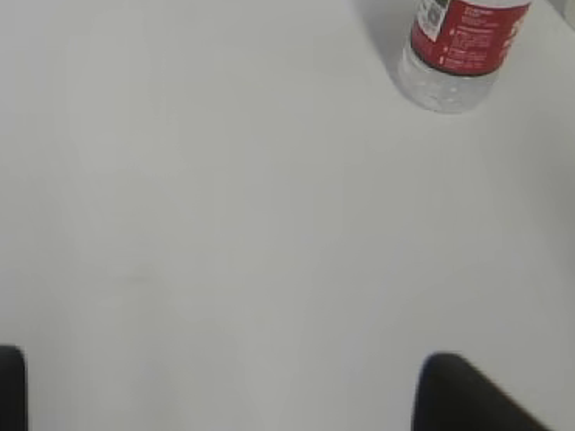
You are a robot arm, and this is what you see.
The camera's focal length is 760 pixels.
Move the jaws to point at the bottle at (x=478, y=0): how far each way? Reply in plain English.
Needs 14.2 centimetres to the right and 1.4 centimetres up to point at the bottle at (x=478, y=0).
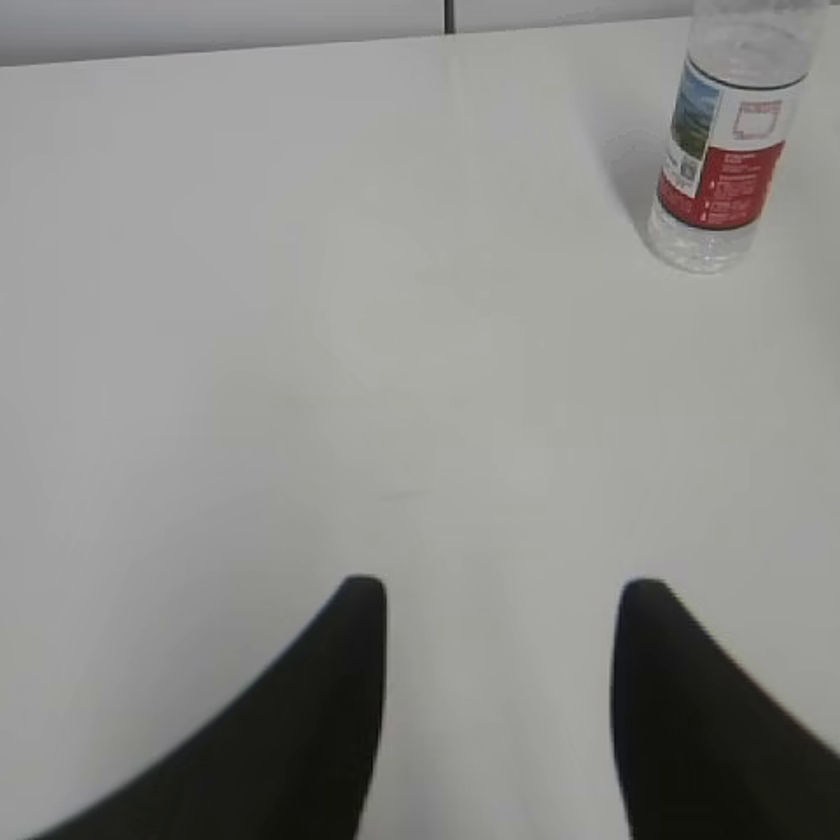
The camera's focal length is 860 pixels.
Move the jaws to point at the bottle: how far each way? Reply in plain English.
Needs 11.0 centimetres to the right and 3.1 centimetres up to point at the bottle.
